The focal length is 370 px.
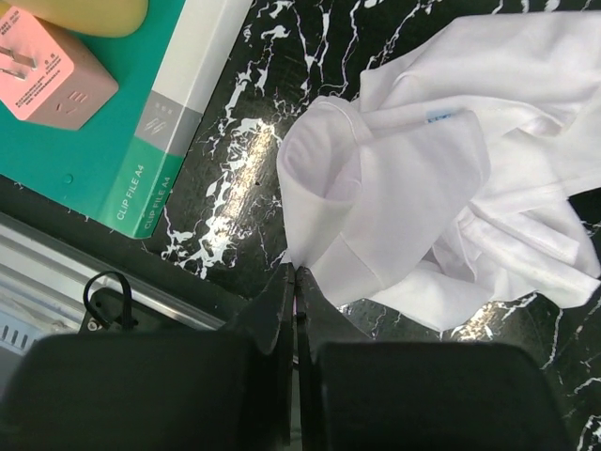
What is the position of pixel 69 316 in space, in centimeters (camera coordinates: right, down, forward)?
(-23.4, 8.8, 36.5)

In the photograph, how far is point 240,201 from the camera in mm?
332

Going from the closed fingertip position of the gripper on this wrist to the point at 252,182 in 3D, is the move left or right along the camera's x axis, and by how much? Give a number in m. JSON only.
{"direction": "left", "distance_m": 0.043}

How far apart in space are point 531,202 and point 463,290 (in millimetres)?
86

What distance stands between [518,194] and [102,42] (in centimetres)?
36.1

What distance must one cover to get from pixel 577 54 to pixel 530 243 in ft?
0.455

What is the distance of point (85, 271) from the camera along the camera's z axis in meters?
0.355

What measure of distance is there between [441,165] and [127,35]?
27.2 centimetres

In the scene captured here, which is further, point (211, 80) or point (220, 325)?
point (211, 80)

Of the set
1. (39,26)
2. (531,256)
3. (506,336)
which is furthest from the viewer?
(506,336)

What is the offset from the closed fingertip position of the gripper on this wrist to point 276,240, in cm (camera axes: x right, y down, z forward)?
(-2.1, -0.9, 18.7)

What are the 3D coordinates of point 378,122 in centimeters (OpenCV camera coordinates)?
(5.3, -7.3, 25.0)

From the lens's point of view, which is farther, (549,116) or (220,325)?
(549,116)

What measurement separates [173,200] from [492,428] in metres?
0.338

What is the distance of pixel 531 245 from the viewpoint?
0.969ft

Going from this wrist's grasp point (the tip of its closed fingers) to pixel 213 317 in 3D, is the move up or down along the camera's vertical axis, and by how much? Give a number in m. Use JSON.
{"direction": "down", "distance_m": 0.067}

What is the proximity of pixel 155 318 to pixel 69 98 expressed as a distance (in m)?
0.207

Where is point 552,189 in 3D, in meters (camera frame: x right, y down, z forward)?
(0.193, -0.031, 0.279)

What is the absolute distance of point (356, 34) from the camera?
297 mm

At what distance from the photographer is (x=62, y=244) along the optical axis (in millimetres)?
360

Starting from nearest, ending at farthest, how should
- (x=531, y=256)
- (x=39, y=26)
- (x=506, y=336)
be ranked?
(x=39, y=26)
(x=531, y=256)
(x=506, y=336)

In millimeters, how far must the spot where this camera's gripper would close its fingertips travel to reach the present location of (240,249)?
199

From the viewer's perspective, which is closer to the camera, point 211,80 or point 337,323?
point 337,323

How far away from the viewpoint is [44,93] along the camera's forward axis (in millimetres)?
258

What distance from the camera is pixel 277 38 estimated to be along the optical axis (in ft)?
0.990

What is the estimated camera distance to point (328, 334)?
83 mm

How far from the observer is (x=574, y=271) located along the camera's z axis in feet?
0.954
